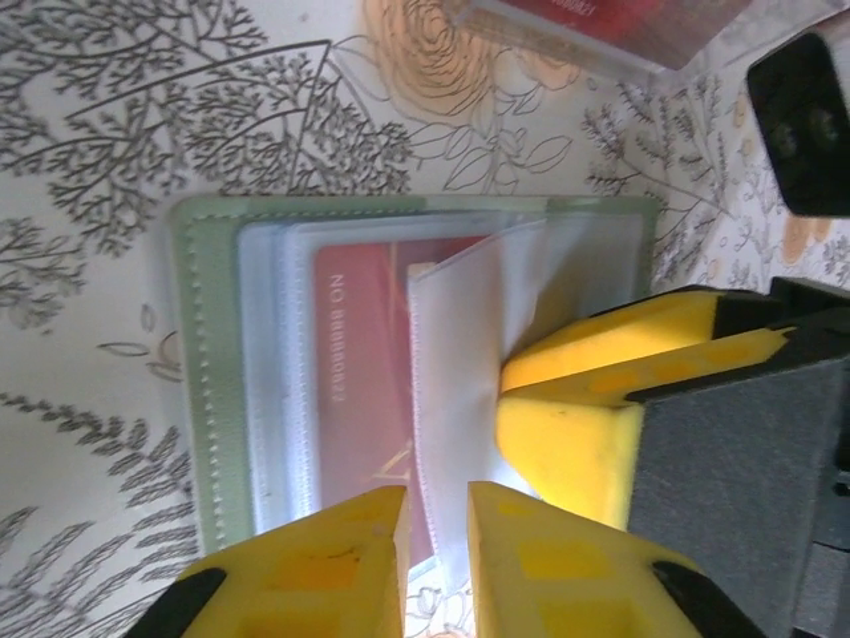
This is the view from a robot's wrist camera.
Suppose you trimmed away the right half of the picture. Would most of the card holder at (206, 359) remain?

yes

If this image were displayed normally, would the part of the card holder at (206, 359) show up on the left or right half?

left

